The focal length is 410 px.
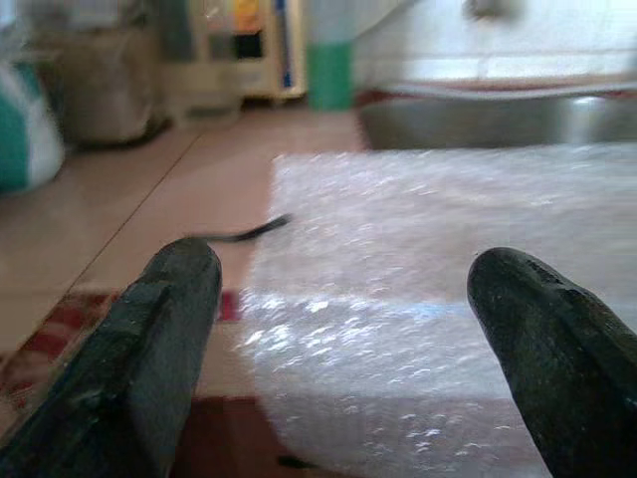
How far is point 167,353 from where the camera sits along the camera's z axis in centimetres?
6.9

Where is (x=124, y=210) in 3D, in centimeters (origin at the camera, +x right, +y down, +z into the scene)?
(-14.8, -2.3, 30.7)

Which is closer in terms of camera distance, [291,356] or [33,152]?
[291,356]

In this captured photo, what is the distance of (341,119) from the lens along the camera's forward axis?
490 mm

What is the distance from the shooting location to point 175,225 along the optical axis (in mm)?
280

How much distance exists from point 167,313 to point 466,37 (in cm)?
70.6

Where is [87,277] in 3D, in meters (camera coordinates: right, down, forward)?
(-0.136, 0.022, 0.235)

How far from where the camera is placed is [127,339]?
0.062 meters

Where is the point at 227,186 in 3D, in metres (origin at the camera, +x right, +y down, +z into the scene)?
(-0.075, -0.044, 0.332)

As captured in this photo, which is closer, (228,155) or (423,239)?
(423,239)

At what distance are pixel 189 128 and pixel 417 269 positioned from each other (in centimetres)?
37.1

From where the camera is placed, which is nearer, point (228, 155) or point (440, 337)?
point (440, 337)

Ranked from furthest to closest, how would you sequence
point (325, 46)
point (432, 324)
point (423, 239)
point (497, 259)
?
point (325, 46) > point (423, 239) > point (432, 324) > point (497, 259)

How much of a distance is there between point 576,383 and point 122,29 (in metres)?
0.459

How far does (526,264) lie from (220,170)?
316mm

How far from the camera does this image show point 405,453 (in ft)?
0.674

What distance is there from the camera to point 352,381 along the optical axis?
201mm

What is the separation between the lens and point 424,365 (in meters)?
0.199

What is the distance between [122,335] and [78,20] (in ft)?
1.363

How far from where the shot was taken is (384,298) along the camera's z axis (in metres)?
0.195

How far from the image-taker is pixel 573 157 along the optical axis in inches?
11.64

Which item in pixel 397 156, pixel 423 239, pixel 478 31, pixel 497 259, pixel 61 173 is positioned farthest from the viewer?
pixel 478 31
